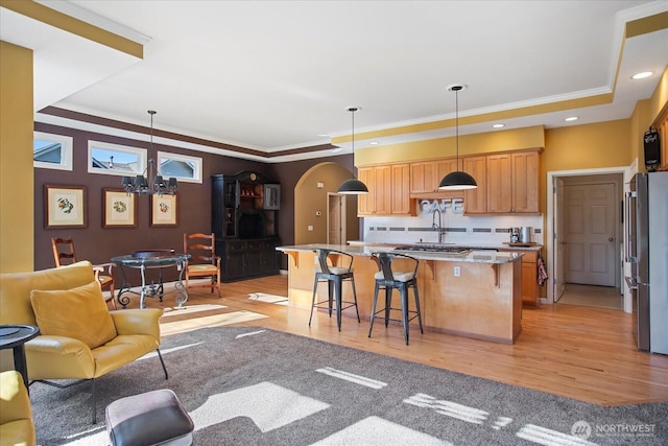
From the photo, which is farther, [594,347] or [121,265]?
[121,265]

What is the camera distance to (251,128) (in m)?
6.59

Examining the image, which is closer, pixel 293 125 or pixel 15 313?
pixel 15 313

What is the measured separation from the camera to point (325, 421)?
8.05 ft

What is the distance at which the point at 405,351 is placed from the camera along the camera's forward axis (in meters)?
3.76

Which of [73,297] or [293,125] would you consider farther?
[293,125]

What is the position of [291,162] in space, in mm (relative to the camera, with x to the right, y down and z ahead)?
(-985, -1411, 8938)

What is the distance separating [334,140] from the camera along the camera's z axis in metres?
7.12

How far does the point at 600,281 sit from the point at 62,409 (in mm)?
8546

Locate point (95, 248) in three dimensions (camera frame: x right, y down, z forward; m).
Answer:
(-3.84, 0.40, 6.17)

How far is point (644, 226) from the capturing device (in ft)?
12.1

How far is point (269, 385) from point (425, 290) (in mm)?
2224

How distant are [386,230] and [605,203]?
4.26m

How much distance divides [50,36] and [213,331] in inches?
126

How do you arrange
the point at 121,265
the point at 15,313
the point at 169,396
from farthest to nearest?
the point at 121,265
the point at 15,313
the point at 169,396

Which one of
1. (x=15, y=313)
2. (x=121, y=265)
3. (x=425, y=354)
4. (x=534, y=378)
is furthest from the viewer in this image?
(x=121, y=265)

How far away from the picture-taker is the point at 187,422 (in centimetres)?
190

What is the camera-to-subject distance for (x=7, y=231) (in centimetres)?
277

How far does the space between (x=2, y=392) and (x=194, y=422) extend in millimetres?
1058

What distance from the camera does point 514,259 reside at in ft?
13.0

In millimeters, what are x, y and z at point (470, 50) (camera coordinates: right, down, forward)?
(1262, -1596, 3553)

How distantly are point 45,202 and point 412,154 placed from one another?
579 centimetres

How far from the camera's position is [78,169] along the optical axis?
5969 mm
